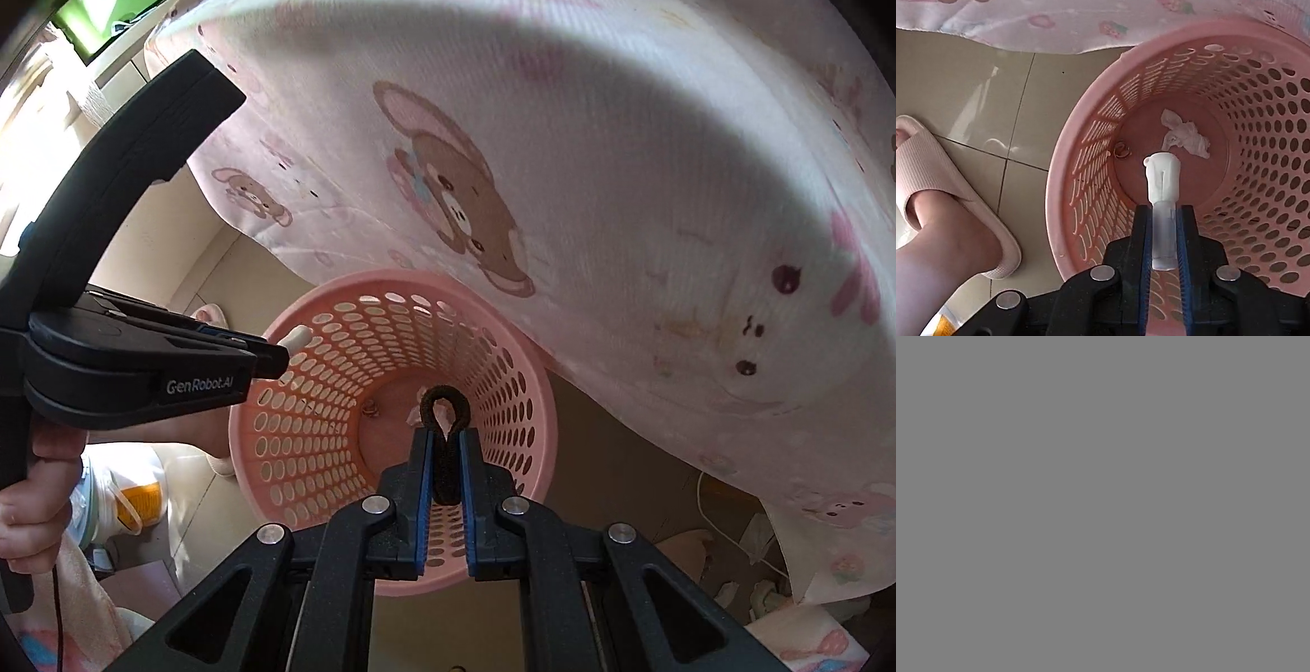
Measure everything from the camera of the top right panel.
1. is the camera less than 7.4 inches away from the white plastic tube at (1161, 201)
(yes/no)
Yes
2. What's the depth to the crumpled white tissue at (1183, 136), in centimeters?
About 38.0 centimeters
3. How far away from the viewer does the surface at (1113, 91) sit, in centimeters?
About 17.8 centimeters
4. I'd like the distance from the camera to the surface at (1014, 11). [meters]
About 0.211 meters
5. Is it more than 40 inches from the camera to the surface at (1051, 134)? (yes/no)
No
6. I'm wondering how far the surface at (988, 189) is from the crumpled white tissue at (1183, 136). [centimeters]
About 27.8 centimeters
